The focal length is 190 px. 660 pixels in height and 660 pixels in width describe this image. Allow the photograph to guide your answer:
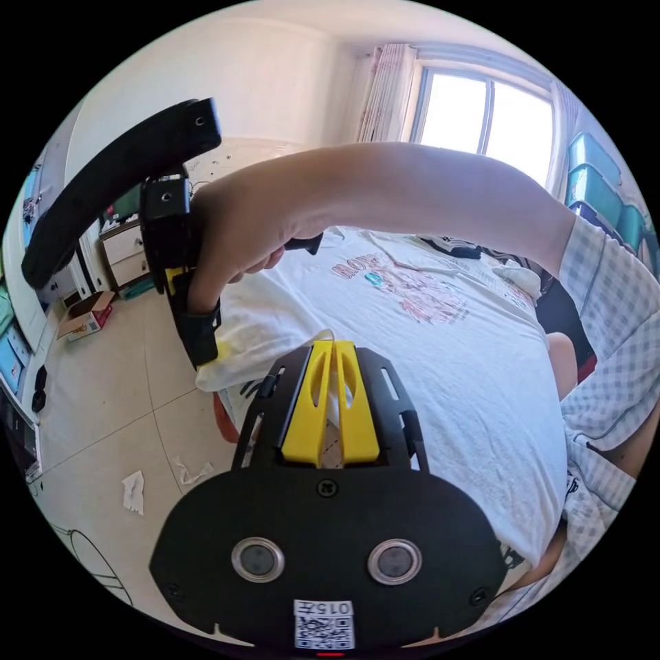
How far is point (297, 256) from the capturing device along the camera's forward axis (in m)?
0.374

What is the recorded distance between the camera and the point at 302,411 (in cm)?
7.4

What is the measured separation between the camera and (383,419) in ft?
0.234

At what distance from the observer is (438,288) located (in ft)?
1.195

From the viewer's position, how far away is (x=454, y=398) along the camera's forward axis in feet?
0.539

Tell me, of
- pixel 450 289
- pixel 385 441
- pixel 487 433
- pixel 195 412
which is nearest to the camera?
pixel 385 441

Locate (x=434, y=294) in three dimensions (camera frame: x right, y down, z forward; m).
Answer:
(0.196, -0.080, 0.339)

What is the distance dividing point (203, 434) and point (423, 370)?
664mm

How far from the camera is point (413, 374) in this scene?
0.605 ft

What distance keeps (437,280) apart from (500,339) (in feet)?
0.646

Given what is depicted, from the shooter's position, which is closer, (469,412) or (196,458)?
(469,412)

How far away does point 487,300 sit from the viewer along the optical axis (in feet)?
1.259

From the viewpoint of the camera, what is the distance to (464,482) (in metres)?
0.101

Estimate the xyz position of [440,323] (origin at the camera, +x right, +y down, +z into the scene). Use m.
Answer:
(0.165, -0.019, 0.269)

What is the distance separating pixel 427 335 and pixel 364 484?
23.2cm

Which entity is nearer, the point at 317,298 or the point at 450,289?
the point at 317,298

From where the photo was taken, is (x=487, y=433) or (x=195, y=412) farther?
(x=195, y=412)

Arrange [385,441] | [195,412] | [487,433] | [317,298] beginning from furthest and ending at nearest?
[195,412] → [317,298] → [487,433] → [385,441]

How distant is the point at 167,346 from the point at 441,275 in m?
1.094

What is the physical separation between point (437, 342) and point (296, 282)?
0.741 feet

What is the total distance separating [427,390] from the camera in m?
0.170

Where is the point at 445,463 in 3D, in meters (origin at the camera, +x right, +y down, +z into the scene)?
(0.088, 0.100, 0.116)

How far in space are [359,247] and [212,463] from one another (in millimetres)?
745
